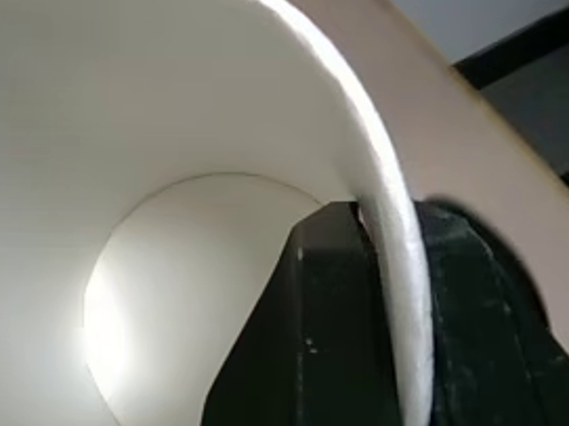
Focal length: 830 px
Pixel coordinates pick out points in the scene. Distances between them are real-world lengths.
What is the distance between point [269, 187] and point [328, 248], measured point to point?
It's about 0.055m.
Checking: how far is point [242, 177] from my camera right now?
Close to 0.128m.
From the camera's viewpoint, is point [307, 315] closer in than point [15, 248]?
yes
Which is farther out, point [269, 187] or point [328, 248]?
The farther one is point [269, 187].
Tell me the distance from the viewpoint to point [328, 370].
About 0.062m.
